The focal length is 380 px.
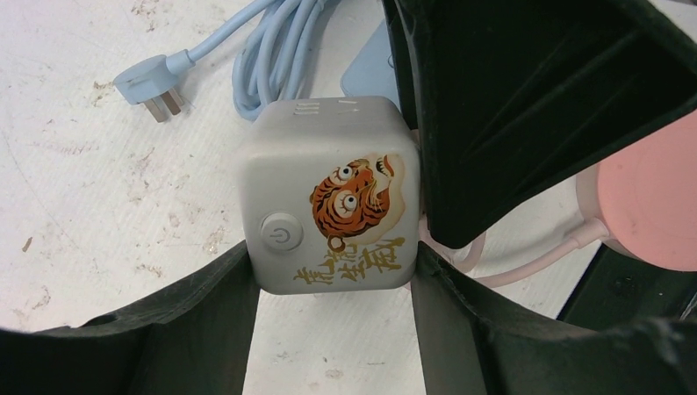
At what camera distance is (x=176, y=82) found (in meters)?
0.264

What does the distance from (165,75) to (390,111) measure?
0.559 ft

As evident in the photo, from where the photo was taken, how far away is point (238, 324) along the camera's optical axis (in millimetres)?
117

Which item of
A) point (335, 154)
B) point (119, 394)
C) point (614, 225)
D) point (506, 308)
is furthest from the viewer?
point (614, 225)

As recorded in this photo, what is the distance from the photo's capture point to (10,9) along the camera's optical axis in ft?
0.892

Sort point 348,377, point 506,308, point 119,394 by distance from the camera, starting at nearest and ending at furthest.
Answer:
1. point 119,394
2. point 506,308
3. point 348,377

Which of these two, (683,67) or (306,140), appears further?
(306,140)

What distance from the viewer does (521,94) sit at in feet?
0.304

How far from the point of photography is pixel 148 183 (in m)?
0.266

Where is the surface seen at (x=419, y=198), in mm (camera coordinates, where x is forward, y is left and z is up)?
(114, -21, 0)

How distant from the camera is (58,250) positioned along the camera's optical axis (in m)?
0.270

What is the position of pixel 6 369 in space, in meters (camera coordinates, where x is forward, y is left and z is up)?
(0.044, 0.040, -0.020)

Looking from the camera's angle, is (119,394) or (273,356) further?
(273,356)

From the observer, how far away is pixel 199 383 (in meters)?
0.089

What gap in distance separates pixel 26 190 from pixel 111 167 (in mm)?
67

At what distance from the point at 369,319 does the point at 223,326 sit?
0.548 ft

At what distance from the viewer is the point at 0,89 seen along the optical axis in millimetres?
273

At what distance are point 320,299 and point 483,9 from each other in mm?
213

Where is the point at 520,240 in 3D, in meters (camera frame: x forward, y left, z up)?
(0.250, -0.114, -0.028)

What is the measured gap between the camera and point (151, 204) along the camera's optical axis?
0.266m

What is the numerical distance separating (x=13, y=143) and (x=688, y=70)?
1.206ft

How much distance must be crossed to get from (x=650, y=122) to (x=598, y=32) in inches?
0.94
